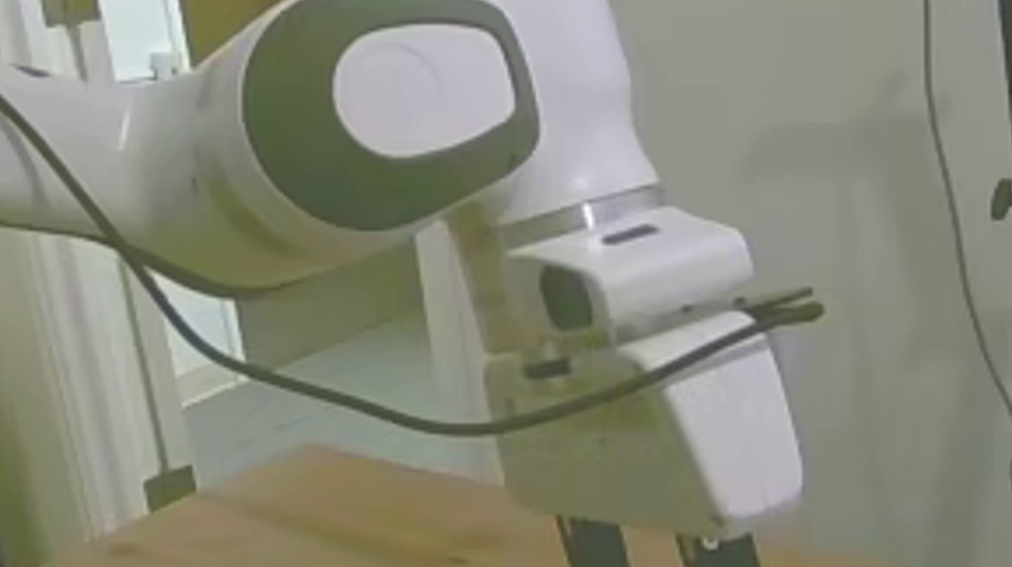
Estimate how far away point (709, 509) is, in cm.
46.8
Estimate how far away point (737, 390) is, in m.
0.469
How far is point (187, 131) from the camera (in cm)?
50.3
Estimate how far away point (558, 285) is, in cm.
49.4
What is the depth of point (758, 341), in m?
0.477
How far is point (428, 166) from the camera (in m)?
0.466
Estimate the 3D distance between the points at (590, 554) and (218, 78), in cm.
25.8
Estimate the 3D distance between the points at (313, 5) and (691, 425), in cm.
19.1
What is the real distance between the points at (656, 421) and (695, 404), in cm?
2.8
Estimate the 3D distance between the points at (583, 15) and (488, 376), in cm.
17.9
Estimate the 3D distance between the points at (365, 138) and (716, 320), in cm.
13.6
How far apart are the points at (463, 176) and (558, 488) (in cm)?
16.7
